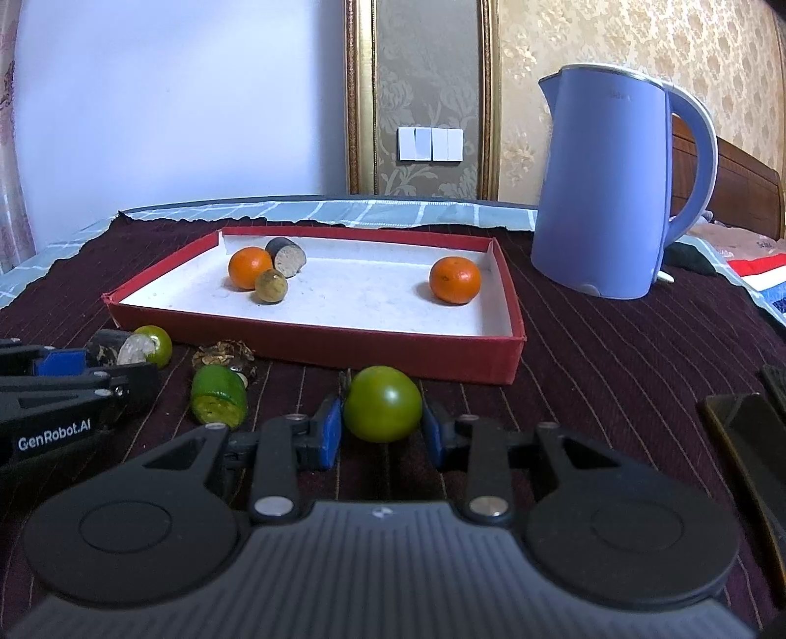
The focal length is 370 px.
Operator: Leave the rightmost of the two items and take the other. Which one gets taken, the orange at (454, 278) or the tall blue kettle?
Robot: the orange
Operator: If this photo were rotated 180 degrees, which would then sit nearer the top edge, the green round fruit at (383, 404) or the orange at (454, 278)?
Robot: the green round fruit
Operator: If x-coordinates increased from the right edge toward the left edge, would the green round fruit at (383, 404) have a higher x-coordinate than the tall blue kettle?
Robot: yes
